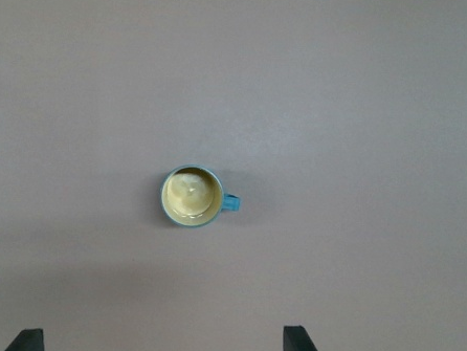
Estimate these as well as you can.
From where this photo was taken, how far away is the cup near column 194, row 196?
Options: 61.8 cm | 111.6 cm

61.8 cm

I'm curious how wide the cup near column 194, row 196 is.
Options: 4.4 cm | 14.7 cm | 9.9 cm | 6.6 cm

9.9 cm

